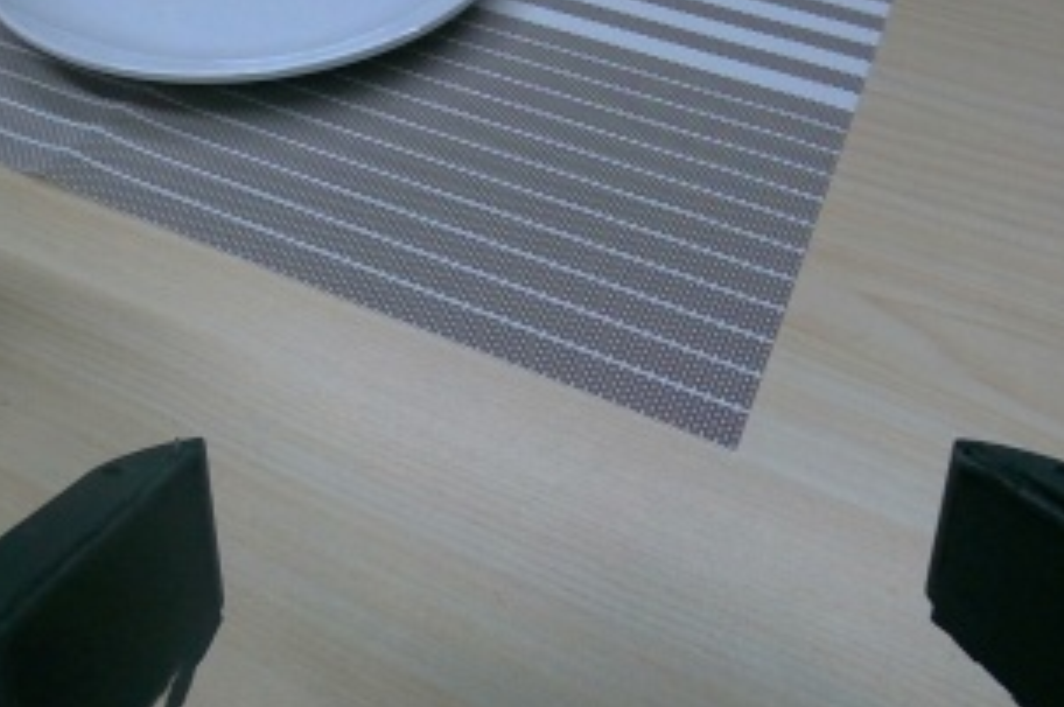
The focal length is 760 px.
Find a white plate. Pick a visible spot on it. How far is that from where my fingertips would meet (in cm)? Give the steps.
Where the fingertips would meet: pixel (566, 456), depth ~ 11.2 cm
White plate: pixel (183, 36), depth ~ 27.4 cm
Forward = object depth - fingertip depth = 27.4 - 11.2 = 16.2 cm
Right of the fingertips ~ -12.6 cm
Down from the fingertips ~ -14.3 cm
Total distance = sqrt(forward**2 + right**2 + down**2) = sqrt(16.2**2 + (-12.6)**2 + (-14.3)**2) = 25.0 cm
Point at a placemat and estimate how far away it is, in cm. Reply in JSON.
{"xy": [540, 183], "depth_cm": 24.2}
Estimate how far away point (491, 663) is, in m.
0.161
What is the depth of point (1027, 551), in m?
0.075
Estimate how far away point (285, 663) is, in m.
0.160
